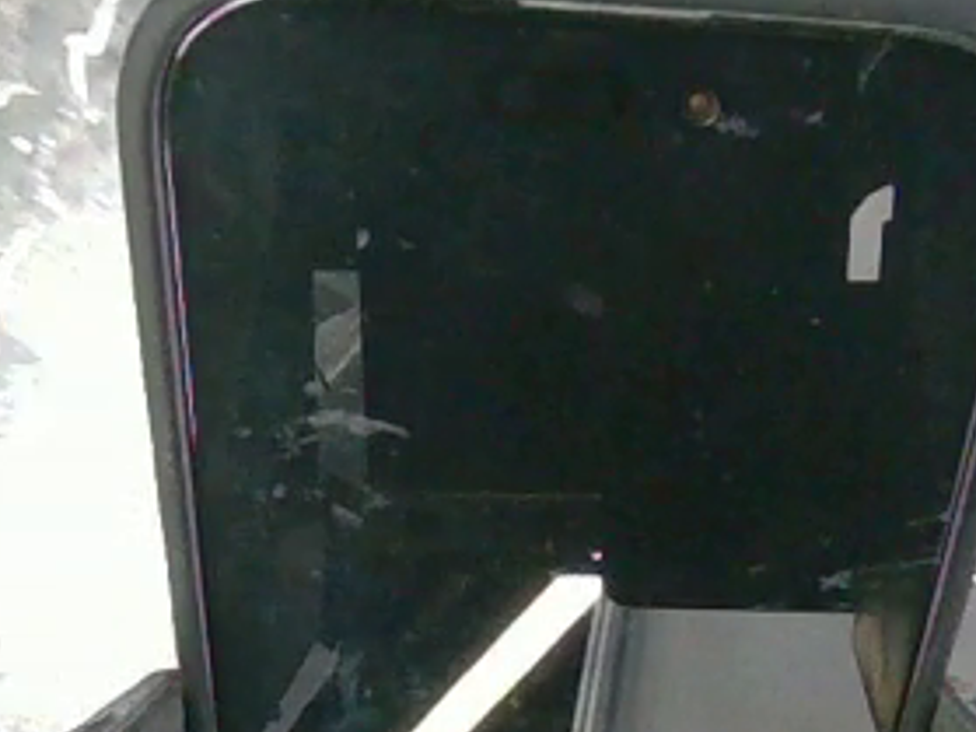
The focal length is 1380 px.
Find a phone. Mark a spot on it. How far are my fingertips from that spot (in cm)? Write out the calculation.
Where the fingertips would meet: at (557, 698), depth: about 14.9 cm
Phone: at (596, 285), depth: about 11.2 cm
Forward = object depth - fingertip depth = 11.2 - 14.9 = -3.7 cm
Right of the fingertips: about 0.4 cm
Down from the fingertips: about -3.8 cm
Distance = sqrt(forward^2 + right^2 + down^2) = sqrt((-3.7)^2 + 0.4^2 + (-3.8)^2) = 5.3 cm
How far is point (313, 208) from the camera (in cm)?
10.8
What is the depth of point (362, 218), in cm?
10.9
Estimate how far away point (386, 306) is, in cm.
11.3
